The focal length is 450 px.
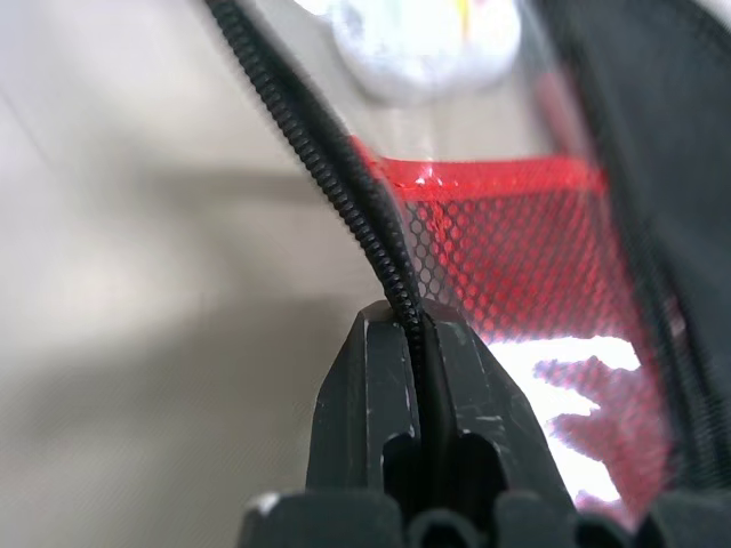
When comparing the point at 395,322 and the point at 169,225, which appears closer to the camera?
the point at 395,322

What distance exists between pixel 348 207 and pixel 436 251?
5.0cm

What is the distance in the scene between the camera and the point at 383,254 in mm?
76

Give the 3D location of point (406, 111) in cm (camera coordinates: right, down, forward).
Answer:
(1.5, -6.0, 16.4)

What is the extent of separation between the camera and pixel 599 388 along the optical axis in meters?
0.122

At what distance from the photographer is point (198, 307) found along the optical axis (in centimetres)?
11.9

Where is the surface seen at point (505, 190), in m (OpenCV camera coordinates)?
(0.042, -0.026, 0.136)

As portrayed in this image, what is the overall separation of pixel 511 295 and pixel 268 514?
0.091m

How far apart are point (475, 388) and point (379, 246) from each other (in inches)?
1.08

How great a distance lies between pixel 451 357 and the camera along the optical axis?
69 mm

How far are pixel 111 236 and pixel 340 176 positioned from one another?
79 millimetres

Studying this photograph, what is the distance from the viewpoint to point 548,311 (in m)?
0.125

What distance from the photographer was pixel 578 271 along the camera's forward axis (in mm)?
135

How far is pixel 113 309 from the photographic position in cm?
11.3

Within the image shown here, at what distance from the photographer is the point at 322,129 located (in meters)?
0.074

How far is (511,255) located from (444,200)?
0.96 inches

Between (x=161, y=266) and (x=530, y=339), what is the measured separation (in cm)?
10.0

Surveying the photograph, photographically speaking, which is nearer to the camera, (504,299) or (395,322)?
(395,322)

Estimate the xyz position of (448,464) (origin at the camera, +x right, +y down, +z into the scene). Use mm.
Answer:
(12, 26, 63)

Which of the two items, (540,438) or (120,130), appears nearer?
(540,438)

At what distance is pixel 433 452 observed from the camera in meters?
0.065
